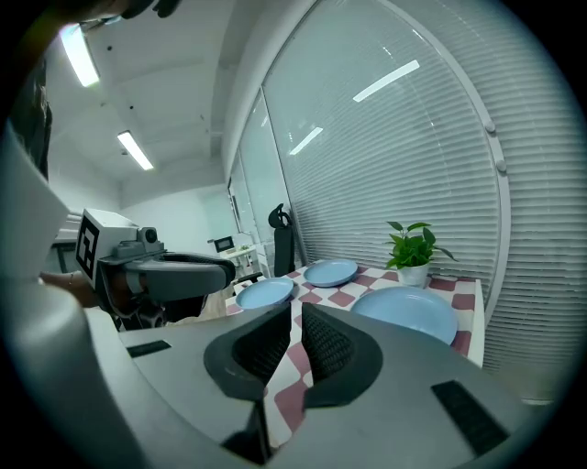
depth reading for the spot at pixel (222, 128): 254 cm
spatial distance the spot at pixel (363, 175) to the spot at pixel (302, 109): 60 cm
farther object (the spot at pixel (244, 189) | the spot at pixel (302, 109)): the spot at pixel (244, 189)
